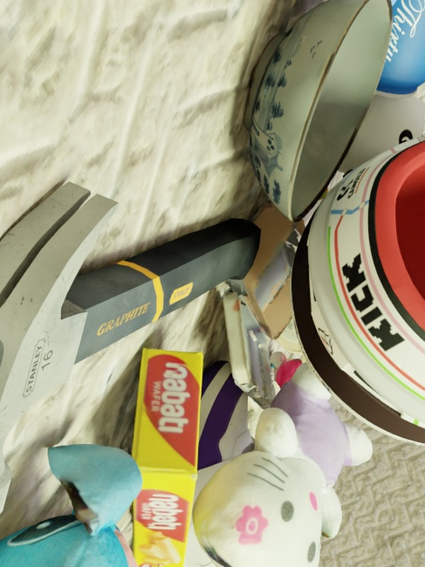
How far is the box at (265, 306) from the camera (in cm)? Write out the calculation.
Edges: (272, 206), (248, 396)
Actual span ≈ 17.0 cm
Span in the image = √((272 − 248)² + (396 − 206)²) = 192 px
Focal length ≈ 800 px
Distance from the camera = focal length × actual span ÷ span in the image = 800 × 17.0 ÷ 192 = 70.8 cm
